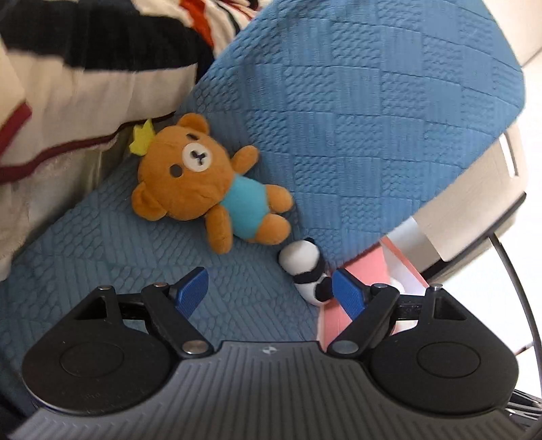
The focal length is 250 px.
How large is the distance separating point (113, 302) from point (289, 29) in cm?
33.0

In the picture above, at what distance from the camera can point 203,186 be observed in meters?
0.280

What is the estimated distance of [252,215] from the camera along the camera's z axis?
0.336 meters

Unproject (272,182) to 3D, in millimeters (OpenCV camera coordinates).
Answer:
(-2, -53, 388)

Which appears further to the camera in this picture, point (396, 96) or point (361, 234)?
point (361, 234)

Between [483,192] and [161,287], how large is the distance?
0.627m

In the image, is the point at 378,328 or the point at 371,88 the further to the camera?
the point at 371,88

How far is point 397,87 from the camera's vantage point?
276 mm

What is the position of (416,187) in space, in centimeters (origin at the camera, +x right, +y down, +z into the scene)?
(22.2, -4.7, 34.8)

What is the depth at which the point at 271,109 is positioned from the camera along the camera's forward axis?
322 millimetres

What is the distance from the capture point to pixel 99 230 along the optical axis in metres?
0.225

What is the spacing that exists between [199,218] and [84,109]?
209 mm

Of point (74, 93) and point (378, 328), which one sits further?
point (74, 93)

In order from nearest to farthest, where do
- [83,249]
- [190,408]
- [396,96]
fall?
[190,408], [83,249], [396,96]

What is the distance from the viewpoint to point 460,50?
226 millimetres

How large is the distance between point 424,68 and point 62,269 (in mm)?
484

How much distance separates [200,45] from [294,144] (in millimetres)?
200

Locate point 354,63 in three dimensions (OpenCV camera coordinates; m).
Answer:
(0.103, -0.197, 0.270)

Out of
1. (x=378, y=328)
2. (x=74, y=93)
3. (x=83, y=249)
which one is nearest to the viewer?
(x=378, y=328)

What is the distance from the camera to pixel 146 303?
0.082m

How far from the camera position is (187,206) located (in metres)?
0.277

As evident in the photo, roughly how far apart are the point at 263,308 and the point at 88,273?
0.224 m

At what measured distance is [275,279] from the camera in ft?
1.226
